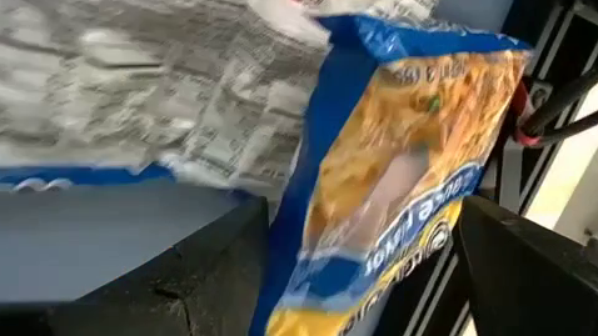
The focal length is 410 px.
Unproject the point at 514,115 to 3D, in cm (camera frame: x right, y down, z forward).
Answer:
(9.2, -2.2, 16.6)

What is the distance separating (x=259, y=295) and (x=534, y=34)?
0.162 metres

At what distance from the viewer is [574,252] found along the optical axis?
70 mm

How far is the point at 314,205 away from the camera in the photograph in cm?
9.8

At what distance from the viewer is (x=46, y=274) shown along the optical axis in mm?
148

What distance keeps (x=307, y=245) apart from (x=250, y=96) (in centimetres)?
4.3

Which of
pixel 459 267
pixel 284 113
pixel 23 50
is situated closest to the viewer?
pixel 23 50

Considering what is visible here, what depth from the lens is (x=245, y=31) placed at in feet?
0.334

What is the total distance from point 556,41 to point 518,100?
0.040 meters

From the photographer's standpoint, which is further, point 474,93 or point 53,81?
point 474,93

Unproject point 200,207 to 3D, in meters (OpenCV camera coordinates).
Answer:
(-0.037, 0.015, 0.160)

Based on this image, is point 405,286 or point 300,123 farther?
point 405,286

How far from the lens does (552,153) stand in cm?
21.5

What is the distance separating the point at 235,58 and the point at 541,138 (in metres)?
0.142

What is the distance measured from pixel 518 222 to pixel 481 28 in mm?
119

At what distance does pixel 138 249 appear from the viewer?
0.516 ft

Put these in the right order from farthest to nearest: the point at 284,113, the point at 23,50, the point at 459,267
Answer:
the point at 459,267
the point at 284,113
the point at 23,50

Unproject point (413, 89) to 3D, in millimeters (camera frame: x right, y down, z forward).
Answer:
(28, -19, 97)

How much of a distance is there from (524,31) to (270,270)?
156 millimetres

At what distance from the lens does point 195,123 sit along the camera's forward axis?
112mm

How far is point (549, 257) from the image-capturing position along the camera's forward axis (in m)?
0.069

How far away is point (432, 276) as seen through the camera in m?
0.235
